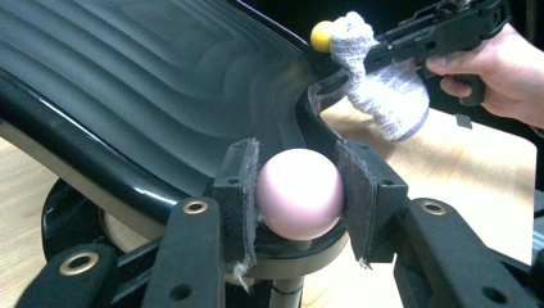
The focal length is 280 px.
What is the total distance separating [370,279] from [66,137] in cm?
21.6

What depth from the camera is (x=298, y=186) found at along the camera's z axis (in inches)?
3.53

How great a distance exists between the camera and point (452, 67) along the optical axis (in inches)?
10.55

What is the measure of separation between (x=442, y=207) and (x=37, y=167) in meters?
0.363

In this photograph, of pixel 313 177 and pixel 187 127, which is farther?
pixel 187 127

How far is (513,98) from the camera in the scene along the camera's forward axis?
270 millimetres

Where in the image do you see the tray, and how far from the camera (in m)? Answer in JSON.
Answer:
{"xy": [159, 77], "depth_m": 0.188}

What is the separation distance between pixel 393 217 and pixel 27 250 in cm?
26.6

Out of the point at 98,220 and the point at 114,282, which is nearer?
the point at 114,282

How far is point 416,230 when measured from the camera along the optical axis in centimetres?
6.3

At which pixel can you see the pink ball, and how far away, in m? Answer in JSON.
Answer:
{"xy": [298, 193], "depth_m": 0.089}

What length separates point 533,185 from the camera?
330mm

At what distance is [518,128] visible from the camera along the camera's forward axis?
0.455m

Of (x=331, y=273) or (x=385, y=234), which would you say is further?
(x=331, y=273)

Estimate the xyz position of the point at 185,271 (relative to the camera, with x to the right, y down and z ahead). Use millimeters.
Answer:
(-16, 22, 52)

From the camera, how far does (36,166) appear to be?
0.955ft

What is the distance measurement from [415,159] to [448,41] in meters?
0.152

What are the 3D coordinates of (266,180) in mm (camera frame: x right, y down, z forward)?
(-2, 9, 93)

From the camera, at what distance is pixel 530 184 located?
331 mm
